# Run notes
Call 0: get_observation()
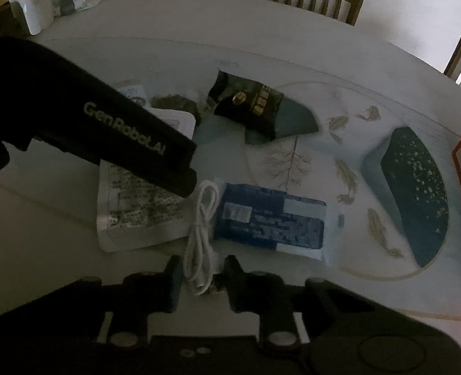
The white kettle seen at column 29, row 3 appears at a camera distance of 308 millimetres.
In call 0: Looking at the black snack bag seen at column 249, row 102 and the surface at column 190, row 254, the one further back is the black snack bag seen at column 249, row 102.
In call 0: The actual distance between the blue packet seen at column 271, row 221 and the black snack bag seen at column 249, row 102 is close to 109 millimetres.
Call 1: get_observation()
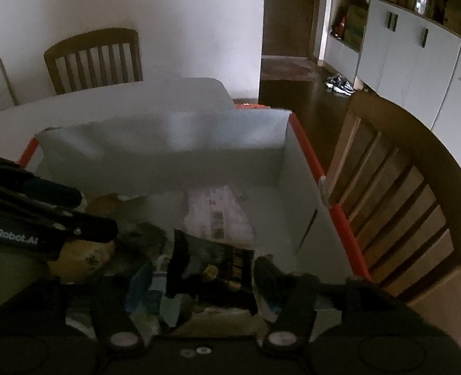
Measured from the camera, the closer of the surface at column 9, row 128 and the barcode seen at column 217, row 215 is the barcode seen at column 217, row 215.
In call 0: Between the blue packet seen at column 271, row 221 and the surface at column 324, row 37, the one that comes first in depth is the blue packet seen at column 271, row 221.
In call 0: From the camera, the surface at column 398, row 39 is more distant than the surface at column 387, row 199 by 712 millimetres.
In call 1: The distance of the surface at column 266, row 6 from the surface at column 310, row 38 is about 644 millimetres.
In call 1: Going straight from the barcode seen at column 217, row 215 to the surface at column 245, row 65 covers 1153 millimetres.
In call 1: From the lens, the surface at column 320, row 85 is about 2345 millimetres away.
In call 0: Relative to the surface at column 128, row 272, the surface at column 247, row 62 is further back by 159 millimetres.
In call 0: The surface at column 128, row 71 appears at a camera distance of 294 millimetres.
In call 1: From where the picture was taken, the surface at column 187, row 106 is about 470 millimetres away.
